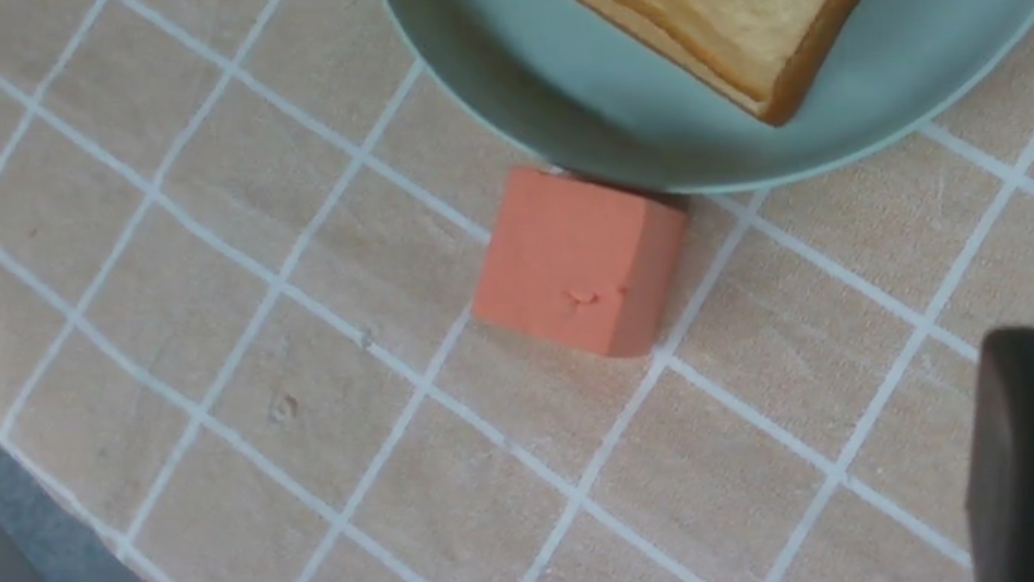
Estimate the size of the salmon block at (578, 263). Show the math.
True size ≈ 4.3 cm
Edge pixels: (492, 239), (667, 288)
Size in pixels = √((667 - 492)² + (288 - 239)²) = 182 px
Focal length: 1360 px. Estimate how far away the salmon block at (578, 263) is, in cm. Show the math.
Depth = focal length · true size / size in pixels = 1360 · 4.3 / 182 = 32.1 cm
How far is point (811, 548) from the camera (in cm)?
30.8
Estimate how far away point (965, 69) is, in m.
0.306
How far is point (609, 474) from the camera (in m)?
0.323
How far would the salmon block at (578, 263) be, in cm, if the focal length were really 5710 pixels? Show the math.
Depth = focal length · true size / size in pixels = 5710 · 4.3 / 182 = 134.9 cm
